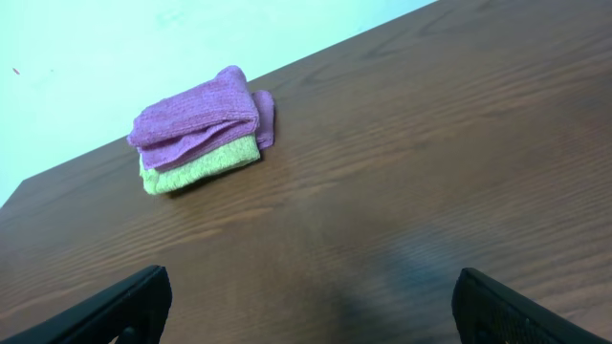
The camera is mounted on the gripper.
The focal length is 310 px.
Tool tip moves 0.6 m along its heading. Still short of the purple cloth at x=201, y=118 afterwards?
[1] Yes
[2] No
2
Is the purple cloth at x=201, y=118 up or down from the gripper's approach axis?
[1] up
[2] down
2
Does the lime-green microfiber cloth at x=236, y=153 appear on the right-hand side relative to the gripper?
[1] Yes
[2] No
2
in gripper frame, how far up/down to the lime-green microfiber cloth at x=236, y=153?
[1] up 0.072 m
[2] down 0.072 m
2
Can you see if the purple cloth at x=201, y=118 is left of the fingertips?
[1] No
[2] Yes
2
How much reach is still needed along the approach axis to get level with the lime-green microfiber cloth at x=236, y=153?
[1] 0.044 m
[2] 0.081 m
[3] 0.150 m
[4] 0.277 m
4
